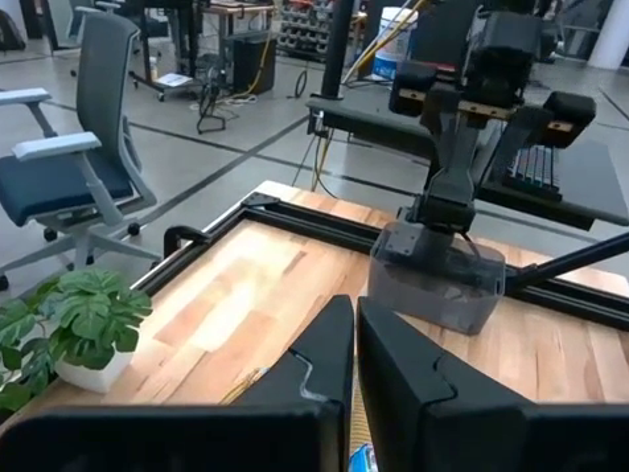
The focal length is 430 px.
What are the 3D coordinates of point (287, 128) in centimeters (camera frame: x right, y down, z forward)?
(-22.7, -89.1, 357.2)

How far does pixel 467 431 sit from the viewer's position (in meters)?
0.046

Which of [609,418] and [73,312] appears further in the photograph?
[73,312]

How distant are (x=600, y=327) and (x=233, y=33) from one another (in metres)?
3.869

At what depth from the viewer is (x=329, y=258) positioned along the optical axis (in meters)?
0.751

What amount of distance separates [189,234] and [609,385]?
0.658 metres

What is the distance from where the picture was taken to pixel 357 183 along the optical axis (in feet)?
9.141

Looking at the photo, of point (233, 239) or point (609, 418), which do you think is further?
point (233, 239)

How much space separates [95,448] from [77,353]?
43.1 cm

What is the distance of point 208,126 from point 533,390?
3283mm

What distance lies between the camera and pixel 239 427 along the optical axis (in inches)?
1.36

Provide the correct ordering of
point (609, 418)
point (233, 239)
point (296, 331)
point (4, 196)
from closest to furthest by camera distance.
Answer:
point (609, 418)
point (296, 331)
point (233, 239)
point (4, 196)

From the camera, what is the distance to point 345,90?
1138 mm

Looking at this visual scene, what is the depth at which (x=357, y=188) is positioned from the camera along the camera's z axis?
2.728 meters

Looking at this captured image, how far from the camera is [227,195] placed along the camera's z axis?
8.176ft

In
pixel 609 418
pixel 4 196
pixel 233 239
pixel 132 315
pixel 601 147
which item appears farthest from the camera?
pixel 4 196

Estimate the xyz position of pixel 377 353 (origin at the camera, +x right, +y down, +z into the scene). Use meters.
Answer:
(0.012, 0.022, 0.081)

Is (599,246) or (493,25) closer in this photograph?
(493,25)

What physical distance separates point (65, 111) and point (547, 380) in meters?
3.686

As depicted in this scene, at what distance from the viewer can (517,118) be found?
39.7 cm

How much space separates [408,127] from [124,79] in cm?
102.2

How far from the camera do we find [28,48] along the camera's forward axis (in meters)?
4.462

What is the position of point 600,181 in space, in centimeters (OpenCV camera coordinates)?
(67.8, -12.9, 100.6)
